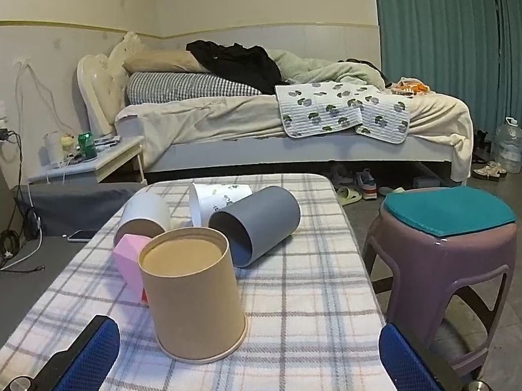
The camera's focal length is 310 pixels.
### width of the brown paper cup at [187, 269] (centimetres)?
My estimate is 7.2 centimetres.

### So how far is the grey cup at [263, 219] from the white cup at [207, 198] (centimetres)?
10.2 centimetres or so.

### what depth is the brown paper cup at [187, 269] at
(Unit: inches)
Around 9.0 inches.

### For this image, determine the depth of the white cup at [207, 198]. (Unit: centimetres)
Approximately 41.7 centimetres.

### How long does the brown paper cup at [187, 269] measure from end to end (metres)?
It measures roughly 0.118 metres.

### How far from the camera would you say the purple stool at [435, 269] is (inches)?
Somewhere near 18.6 inches.

